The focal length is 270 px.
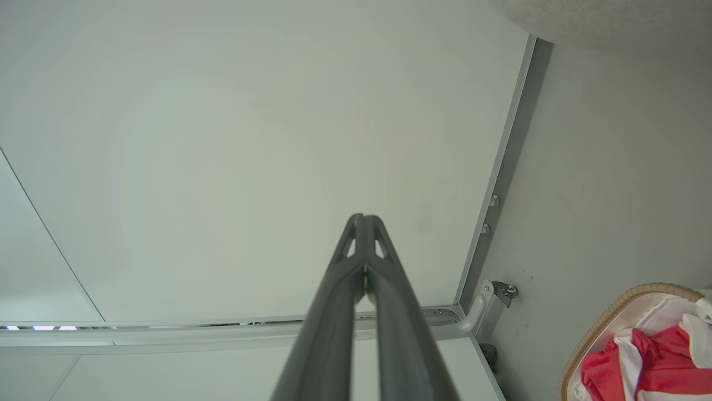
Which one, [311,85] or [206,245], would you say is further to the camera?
[206,245]

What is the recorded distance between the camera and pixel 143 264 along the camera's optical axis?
735mm

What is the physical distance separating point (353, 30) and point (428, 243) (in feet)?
1.885

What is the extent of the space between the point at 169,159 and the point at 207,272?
34.0 cm

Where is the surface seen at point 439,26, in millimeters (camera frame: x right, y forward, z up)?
(166, 534, 346)

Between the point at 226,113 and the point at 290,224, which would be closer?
the point at 226,113

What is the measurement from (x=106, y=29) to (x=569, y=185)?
3.118ft

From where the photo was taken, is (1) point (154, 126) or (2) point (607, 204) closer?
(2) point (607, 204)

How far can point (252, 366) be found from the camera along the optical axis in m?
0.720

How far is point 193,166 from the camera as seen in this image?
61.8 cm

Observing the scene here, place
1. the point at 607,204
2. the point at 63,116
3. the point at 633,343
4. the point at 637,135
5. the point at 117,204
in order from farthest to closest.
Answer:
the point at 117,204, the point at 63,116, the point at 607,204, the point at 637,135, the point at 633,343

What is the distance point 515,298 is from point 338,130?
64.0cm

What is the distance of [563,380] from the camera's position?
0.395m

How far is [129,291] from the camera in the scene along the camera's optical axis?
77.6 cm

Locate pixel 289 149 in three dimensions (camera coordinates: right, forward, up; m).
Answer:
(-0.152, 0.627, 0.118)

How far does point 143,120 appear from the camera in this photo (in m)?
0.560

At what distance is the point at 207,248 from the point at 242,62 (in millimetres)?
480

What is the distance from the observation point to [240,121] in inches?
23.07

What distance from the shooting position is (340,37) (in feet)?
1.740

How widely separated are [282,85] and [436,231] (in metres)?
0.548

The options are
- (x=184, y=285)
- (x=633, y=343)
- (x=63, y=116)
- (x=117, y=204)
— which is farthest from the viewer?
(x=184, y=285)

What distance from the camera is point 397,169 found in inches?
26.63

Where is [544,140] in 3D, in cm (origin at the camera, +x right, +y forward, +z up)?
(43.4, 62.0, 14.1)
